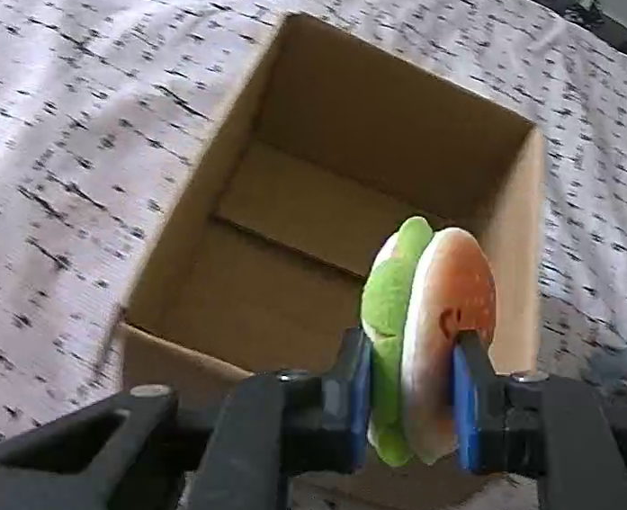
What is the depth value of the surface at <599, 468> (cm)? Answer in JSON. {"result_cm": 7.4}
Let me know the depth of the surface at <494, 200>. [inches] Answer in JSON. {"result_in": 13.8}
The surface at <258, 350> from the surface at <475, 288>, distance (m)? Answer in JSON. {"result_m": 0.185}
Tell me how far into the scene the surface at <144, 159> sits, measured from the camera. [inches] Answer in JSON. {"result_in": 14.1}
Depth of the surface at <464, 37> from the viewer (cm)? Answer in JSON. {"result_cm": 52.9}
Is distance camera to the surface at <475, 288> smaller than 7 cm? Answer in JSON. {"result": false}
